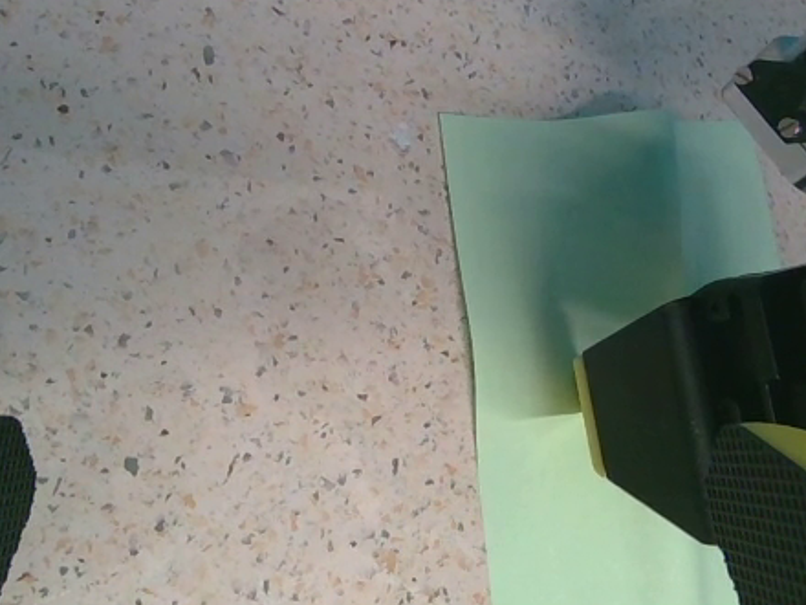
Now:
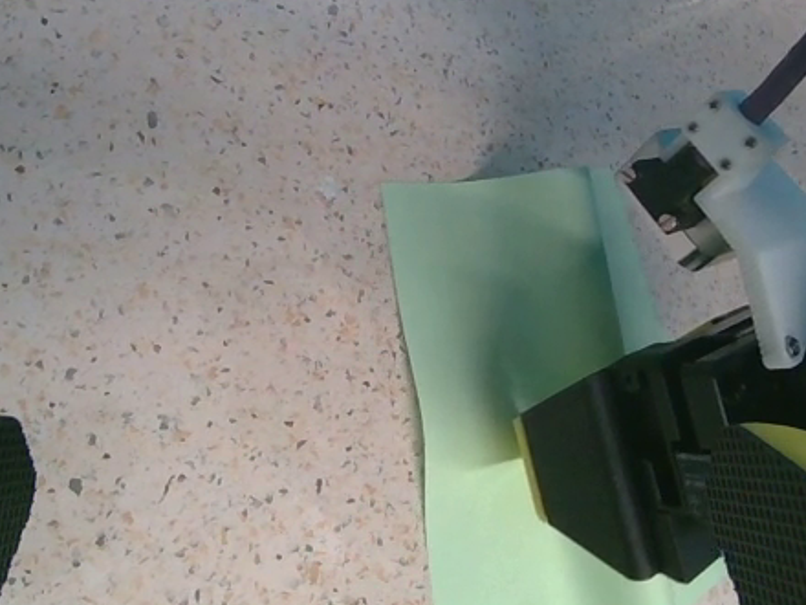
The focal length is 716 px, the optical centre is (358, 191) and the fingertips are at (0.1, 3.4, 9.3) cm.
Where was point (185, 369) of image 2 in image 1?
[249, 336]
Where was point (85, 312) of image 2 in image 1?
[138, 271]
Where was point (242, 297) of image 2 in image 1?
[310, 257]
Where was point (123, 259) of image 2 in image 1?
[179, 212]
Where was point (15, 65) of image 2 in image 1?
out of view
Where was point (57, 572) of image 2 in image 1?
[113, 561]
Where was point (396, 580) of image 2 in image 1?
[479, 568]
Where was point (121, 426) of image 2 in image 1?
[180, 399]
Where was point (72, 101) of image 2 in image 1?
[119, 32]
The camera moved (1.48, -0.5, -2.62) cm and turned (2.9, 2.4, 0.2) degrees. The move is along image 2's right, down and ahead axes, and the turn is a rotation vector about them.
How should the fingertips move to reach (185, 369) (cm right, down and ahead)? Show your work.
Match in image 1: (249, 336)
Lens distortion: small
With the camera's turn undone = (249, 336) rotated by (-2.9, -2.4, -0.2) degrees = (217, 376)
Parallax in x = 217 - 185 = 32 px
Pixels from centre = 217 - 358 = -141 px
Depth = (focal length * move right - pixels from centre * move ahead) / parallax = (716 * 1.48 - (-141) * (-2.62)) / 32 = (1059.68 - 369.42) / 32 = 690.26 / 32 = 21.6 cm
Right of the camera = (x - centre x) * depth / focal length = (185 - 358) * 21.6 / 716 = -5.2 cm
Down from the camera = (y - centre y) * depth / focal length = (369 - 191) * 21.6 / 716 = 5.4 cm
From the fingertips = (right, down, depth) - fingertips = (-5.2, 5.4, 21.6) - (0.1, 3.4, 9.3) = (-5.3, 2.0, 12.3) cm
Between the fingers? no
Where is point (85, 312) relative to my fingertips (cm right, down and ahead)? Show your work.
Match in image 1: (138, 271)
Lens distortion: small, but there's too little parallax to triangulate reliably
Depth by eye ≈ 19.7 cm
Right of the camera = (x - centre x) * depth / focal length = (85 - 358) * 19.7 / 716 = -7.5 cm
Down from the camera = (y - centre y) * depth / focal length = (312 - 191) * 19.7 / 716 = 3.3 cm
From the fingertips = (right, down, depth) - fingertips = (-7.5, 3.3, 19.7) - (0.1, 3.4, 9.3) = (-7.6, -0.1, 10.4) cm
Between the fingers? no
